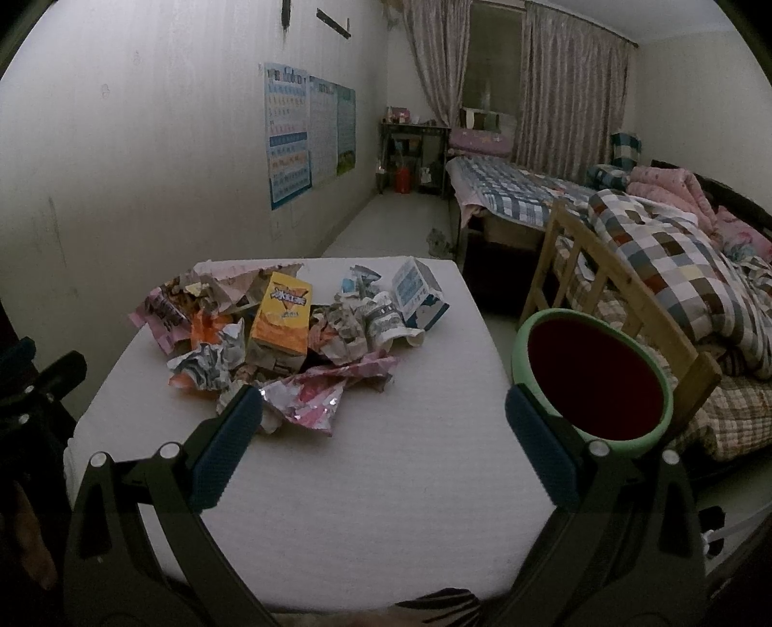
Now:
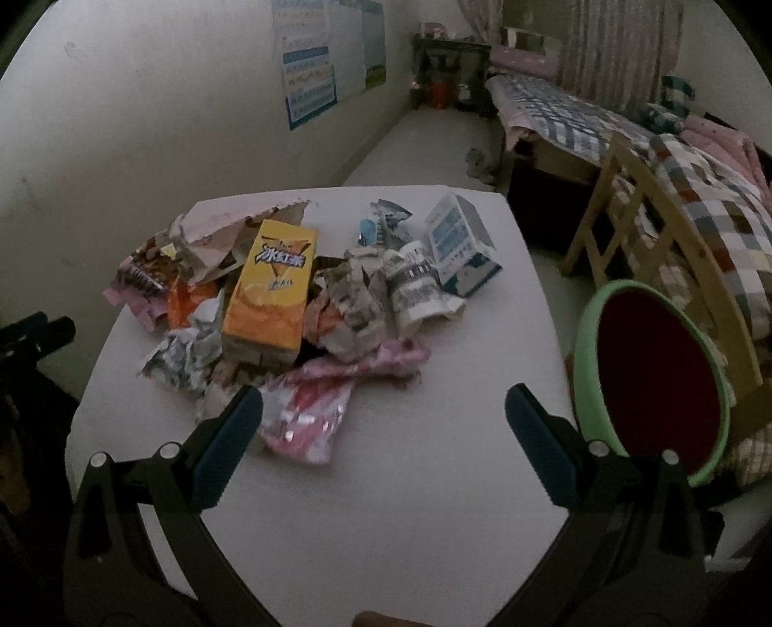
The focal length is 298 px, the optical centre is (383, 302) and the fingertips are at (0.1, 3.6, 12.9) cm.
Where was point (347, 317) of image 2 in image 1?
[340, 332]
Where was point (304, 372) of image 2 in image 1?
[308, 372]
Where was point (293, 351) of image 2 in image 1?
[302, 356]
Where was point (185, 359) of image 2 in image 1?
[215, 360]
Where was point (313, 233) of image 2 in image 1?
[309, 285]
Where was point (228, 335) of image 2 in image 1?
[257, 340]
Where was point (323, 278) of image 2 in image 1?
[320, 313]
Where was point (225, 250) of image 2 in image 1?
[242, 292]
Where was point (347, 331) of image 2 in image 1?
[341, 343]
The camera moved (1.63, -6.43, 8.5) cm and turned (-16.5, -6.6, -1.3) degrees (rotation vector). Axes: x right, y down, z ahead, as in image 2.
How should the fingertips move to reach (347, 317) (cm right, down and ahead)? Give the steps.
Match in image 1: (340, 332)
Lens distortion: small
Corrected for the turn = (340, 332) rotated by (16.5, 6.6, 1.3) degrees = (375, 245)
Shift in y = 245 - 317 = -72 px
Pixels from centre = 245 - 302 = -57 px
Depth = (focal length · move down - pixels from centre · move ahead) / shift = (298 · (-6.43) - (-57) · 8.5) / (-72) = (-1916.14 - (-484.5)) / (-72) = -1431.64 / (-72) = 19.9 cm
Right of the camera = (x - centre x) · depth / focal length = (347 - 383) · 19.9 / 298 = -2.4 cm
Down from the camera = (y - centre y) · depth / focal length = (317 - 302) · 19.9 / 298 = 1.0 cm
Offset = (right, down, depth) - fingertips = (-2.4, 1.0, 19.9) - (0.1, 3.6, 12.9) = (-2.5, -2.6, 7.0) cm
Between the fingers? no
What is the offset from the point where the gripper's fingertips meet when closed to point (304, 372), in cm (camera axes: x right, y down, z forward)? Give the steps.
Match in image 1: (308, 372)
Lens distortion: small
Corrected for the turn = (308, 372) rotated by (16.5, 6.6, 1.3) degrees = (345, 283)
Shift in y = 283 - 372 = -89 px
Pixels from centre = 283 - 302 = -19 px
Depth = (focal length · move down - pixels from centre · move ahead) / shift = (298 · (-6.43) - (-19) · 8.5) / (-89) = (-1916.14 - (-161.5)) / (-89) = -1754.64 / (-89) = 19.7 cm
Right of the camera ≈ -5.5 cm
Down from the camera ≈ 4.8 cm
Offset = (right, down, depth) - fingertips = (-5.5, 4.8, 19.7) - (0.1, 3.6, 12.9) = (-5.6, 1.2, 6.8) cm
Between the fingers? no
